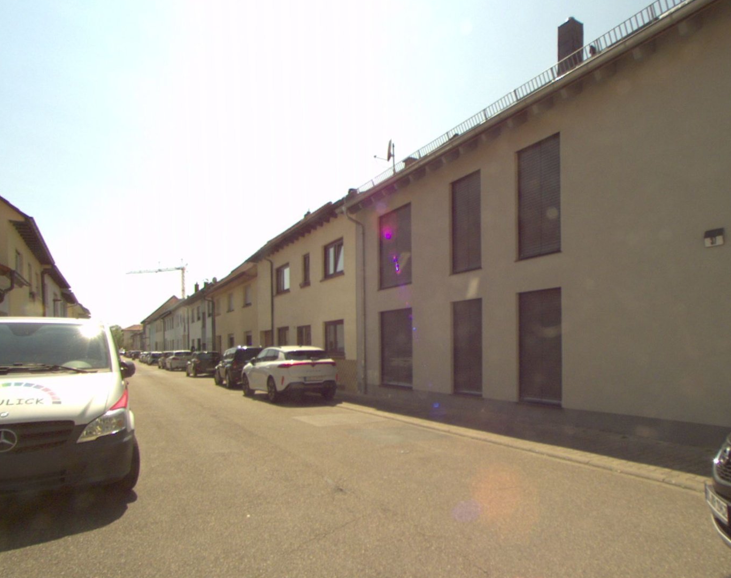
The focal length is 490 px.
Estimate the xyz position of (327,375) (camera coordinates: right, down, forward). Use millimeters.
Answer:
(-1019, 2426, 13589)

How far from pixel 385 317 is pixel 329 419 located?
436 cm

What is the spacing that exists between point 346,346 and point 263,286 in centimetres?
1111

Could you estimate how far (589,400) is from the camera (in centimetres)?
784

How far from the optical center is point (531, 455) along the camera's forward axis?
6.71 m

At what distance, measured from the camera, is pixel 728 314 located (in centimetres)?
596

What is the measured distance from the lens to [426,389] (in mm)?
12266

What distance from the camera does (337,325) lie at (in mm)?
17953

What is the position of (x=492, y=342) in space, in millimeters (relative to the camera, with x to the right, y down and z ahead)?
(2747, 1144, 10192)

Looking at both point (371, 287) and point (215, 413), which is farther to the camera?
point (371, 287)

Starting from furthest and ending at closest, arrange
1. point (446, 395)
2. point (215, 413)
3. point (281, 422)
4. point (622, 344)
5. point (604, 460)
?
point (215, 413) → point (446, 395) → point (281, 422) → point (622, 344) → point (604, 460)

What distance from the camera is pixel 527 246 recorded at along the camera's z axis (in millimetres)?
9577

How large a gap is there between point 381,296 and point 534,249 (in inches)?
242

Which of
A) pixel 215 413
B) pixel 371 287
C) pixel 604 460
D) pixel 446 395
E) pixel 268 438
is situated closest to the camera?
pixel 604 460

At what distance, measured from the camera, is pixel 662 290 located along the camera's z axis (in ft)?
22.5

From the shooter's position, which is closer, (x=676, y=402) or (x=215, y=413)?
(x=676, y=402)

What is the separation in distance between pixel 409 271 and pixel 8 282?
1131cm

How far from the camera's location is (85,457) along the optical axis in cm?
456

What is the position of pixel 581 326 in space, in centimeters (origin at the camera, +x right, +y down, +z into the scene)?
(379, 65, 815)

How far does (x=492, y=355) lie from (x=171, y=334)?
64371 millimetres

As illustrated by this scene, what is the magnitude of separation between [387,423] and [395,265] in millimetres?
5359

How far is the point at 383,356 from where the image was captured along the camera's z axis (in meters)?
14.8
